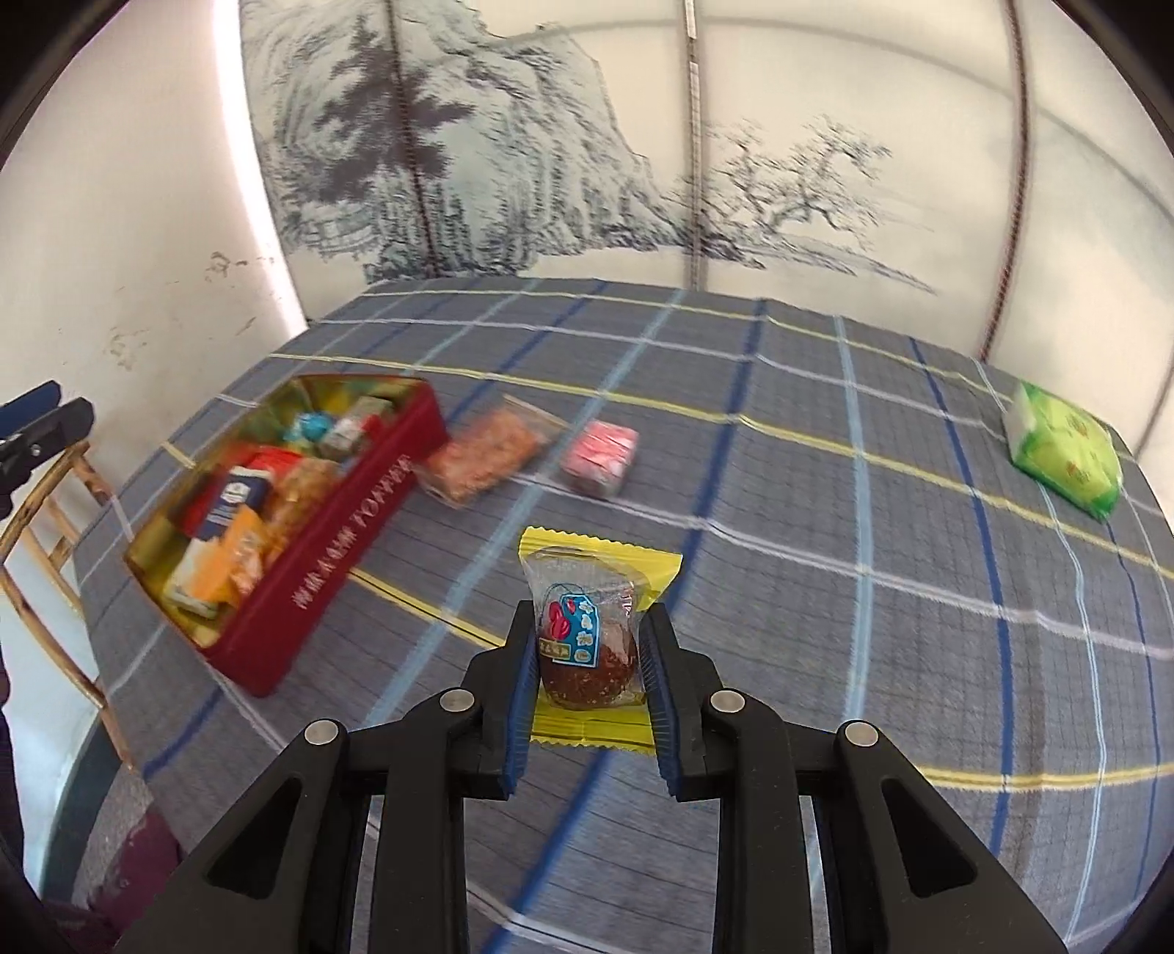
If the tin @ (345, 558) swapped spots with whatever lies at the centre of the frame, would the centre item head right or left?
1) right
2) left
2) left
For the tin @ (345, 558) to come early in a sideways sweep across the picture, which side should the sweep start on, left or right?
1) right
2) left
2) left
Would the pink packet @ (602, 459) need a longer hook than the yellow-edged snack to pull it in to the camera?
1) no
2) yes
2) yes
